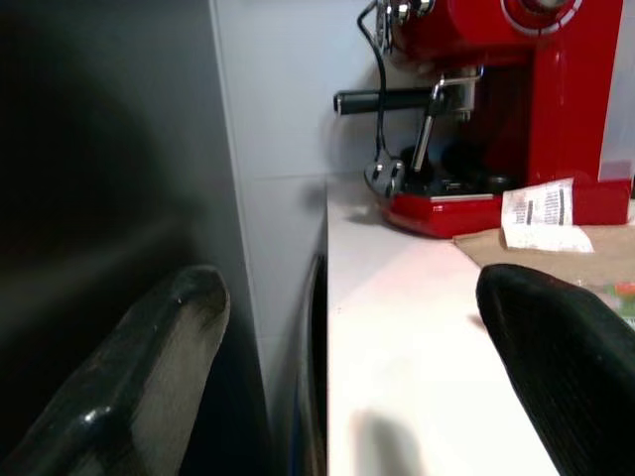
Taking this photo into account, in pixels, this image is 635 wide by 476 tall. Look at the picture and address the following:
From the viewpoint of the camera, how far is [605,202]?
408mm

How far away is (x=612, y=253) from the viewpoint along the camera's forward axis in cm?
34.8

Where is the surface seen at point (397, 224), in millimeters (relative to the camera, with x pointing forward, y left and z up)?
(465, -87, 13)

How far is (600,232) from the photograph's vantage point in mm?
396

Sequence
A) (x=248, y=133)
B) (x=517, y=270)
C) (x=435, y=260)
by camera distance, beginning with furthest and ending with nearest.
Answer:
(x=248, y=133), (x=435, y=260), (x=517, y=270)

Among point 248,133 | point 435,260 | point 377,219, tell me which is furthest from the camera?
point 248,133

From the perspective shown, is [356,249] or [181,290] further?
[356,249]

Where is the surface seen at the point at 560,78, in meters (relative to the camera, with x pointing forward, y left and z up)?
(0.381, -0.227, 0.150)

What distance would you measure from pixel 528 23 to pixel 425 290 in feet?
0.872

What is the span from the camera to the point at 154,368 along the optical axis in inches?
2.45

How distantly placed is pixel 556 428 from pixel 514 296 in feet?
0.084

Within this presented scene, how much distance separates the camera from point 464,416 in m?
0.168

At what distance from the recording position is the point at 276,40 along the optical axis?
582 millimetres

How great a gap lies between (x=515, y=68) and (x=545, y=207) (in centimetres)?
14.7

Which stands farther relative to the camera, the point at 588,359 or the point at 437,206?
the point at 437,206

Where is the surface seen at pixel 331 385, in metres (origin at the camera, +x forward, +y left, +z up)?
(0.195, -0.005, -0.072)

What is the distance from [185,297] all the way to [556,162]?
424 mm

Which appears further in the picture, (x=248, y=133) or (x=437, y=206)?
(x=248, y=133)

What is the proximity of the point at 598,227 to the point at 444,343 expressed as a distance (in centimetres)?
29.5

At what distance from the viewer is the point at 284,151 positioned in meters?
0.638

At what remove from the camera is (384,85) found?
0.463 meters

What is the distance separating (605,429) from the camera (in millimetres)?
60

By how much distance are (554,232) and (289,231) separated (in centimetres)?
40.4
